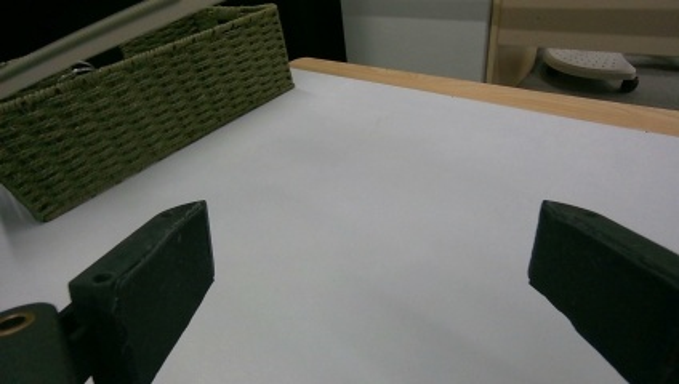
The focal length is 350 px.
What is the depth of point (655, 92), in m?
1.448
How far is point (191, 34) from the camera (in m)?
0.657
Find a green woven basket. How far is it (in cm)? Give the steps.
Pixel: (93, 124)
Edges: (121, 59), (166, 155)
Apparent size = √((166 − 121)² + (155 − 59)²) = 106 px
Actual size ≈ 11.7 cm
Distance = focal length × actual size ÷ apparent size = 350 × 11.7 ÷ 106 = 38.6 cm
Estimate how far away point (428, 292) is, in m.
0.232
